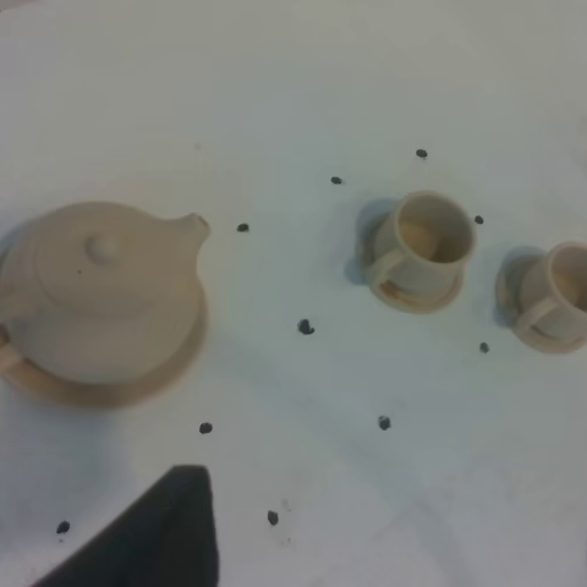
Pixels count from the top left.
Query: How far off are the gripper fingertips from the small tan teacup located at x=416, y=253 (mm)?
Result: approximately 323 millimeters
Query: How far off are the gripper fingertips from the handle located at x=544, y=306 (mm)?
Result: approximately 366 millimeters
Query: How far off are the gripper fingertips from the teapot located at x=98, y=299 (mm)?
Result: approximately 253 millimeters
